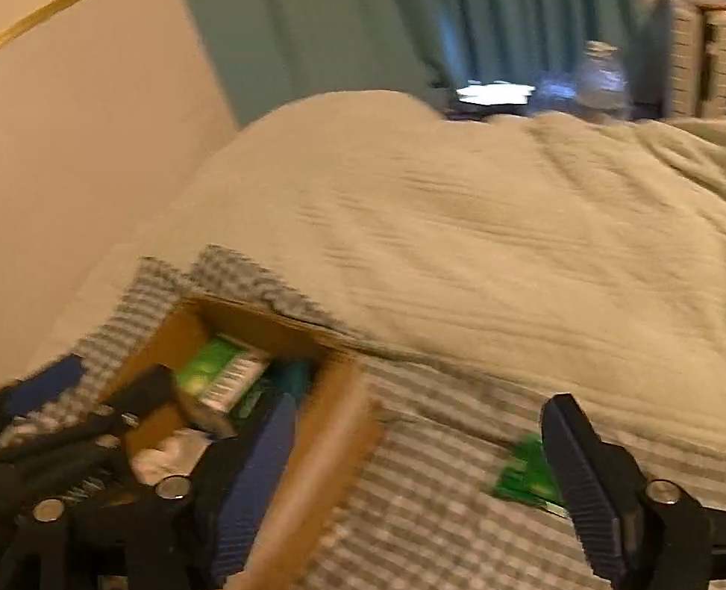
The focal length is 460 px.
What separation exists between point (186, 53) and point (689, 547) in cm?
107.1

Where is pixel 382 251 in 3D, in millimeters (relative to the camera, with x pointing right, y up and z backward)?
(26, 58, -618)

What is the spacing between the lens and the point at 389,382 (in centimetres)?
49.7

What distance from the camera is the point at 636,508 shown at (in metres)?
0.08

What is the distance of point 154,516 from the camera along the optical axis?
0.264ft

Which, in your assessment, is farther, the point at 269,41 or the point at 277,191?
the point at 269,41

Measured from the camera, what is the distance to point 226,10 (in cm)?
97.0

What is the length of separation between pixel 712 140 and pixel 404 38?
1379 millimetres

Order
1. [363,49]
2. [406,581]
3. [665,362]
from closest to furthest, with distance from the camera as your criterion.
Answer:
[406,581] < [665,362] < [363,49]

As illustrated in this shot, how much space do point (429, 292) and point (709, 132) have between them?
0.53 meters

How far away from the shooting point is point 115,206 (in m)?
0.79

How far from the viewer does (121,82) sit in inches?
29.11

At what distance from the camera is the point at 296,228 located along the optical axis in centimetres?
69.4

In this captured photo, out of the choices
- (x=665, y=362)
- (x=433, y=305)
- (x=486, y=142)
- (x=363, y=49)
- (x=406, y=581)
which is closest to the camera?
(x=406, y=581)

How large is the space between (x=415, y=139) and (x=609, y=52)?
1.25 meters

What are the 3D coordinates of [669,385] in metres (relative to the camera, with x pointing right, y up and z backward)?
(0.284, -0.089, -0.357)

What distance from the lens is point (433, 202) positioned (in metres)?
0.65

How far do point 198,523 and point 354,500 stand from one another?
37.4 cm

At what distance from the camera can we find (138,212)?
83.6cm

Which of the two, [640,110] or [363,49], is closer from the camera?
[363,49]

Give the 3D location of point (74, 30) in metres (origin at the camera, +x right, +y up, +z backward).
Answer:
(-0.547, 0.466, -0.620)

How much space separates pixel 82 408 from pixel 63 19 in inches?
26.25

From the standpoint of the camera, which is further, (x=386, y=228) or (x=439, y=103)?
(x=439, y=103)
